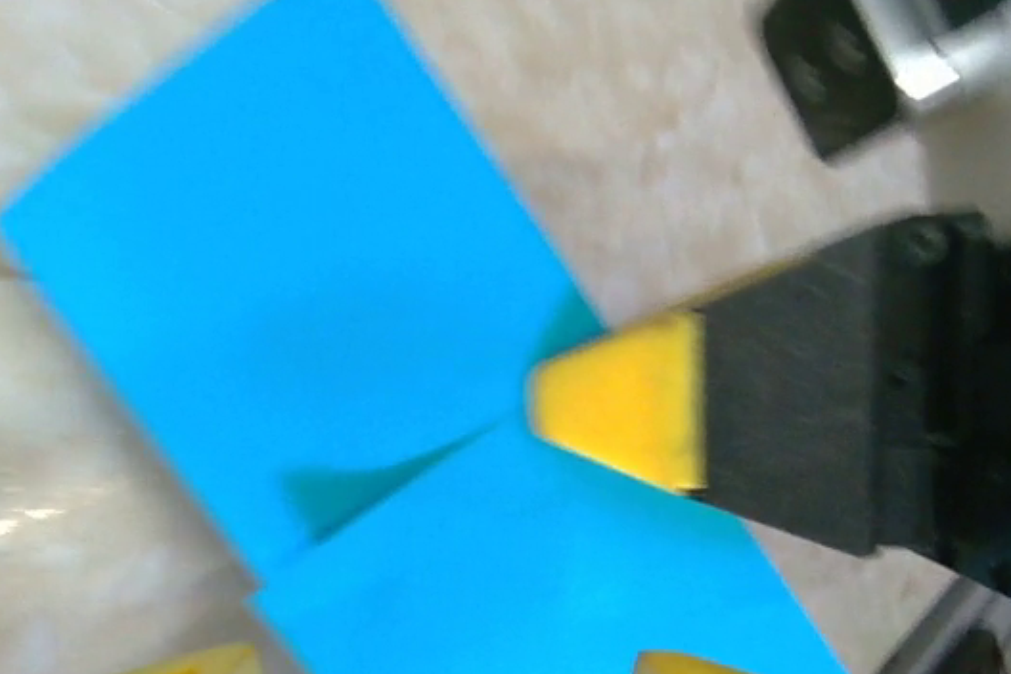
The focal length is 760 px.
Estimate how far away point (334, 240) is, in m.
0.161
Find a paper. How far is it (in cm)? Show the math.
Location: (314, 290)
Endpoints: (163, 80), (436, 452)
Span in pixels = √((436 - 163)² + (452 - 80)²) = 461 px
Physical span ≈ 9.8 cm
Depth = focal length × physical span / span in pixels = 760 × 9.8 / 461 = 16.2 cm
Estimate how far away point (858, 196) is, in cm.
44.3
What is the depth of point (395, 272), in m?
0.161
